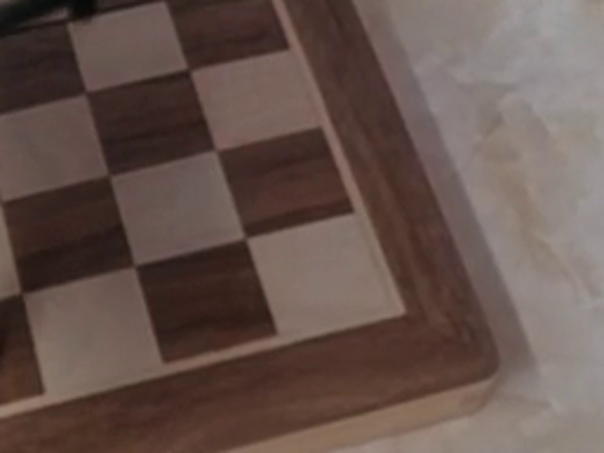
A string stretched from the spot at (454, 188) to the spot at (59, 214) would measure 119 millimetres.
Measured from the camera, the spot at (106, 151) is 333 millimetres away.
In the comparison between the spot at (186, 355) and the spot at (518, 55), the closer to the camera is the spot at (186, 355).
The spot at (59, 214) is at a depth of 321 millimetres.
Looking through the camera, the spot at (247, 92) is about 346 millimetres away.
The camera is separated from the spot at (454, 188) by 362 millimetres.
In camera coordinates, the spot at (299, 43) has a depth of 356 millimetres.
